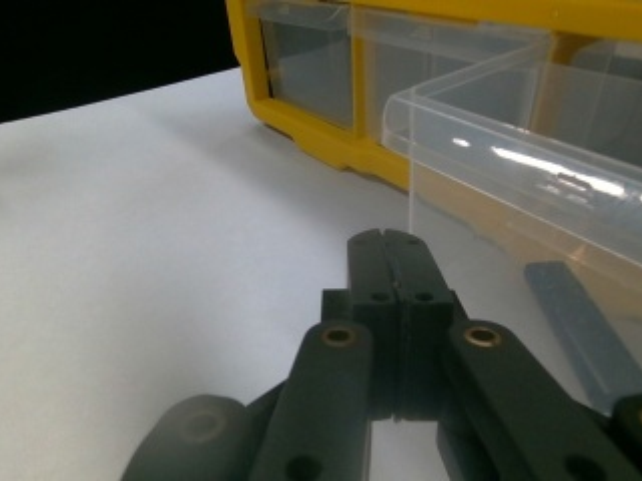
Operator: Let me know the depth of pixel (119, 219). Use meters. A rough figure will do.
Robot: 0.28
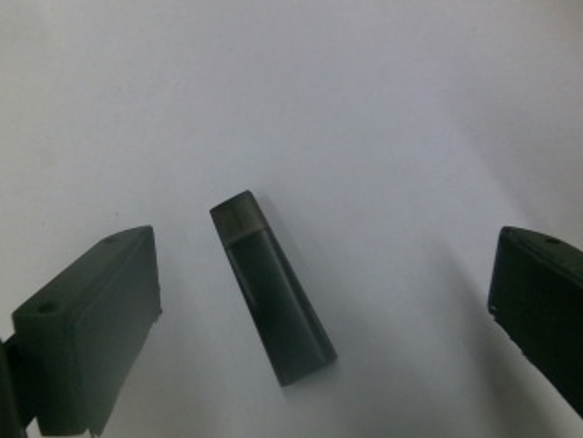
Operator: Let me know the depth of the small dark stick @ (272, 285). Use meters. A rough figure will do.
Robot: 0.12
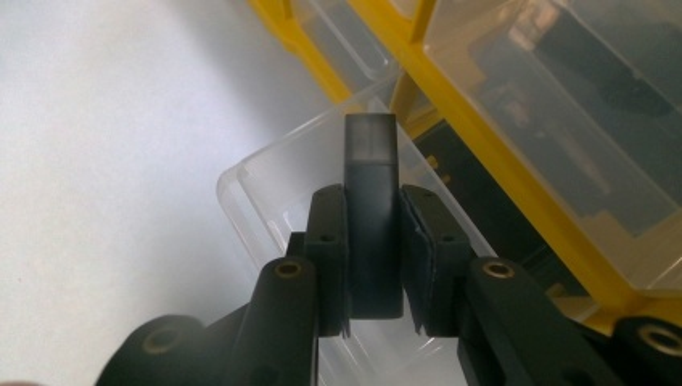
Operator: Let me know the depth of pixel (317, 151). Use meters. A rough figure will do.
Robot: 0.15
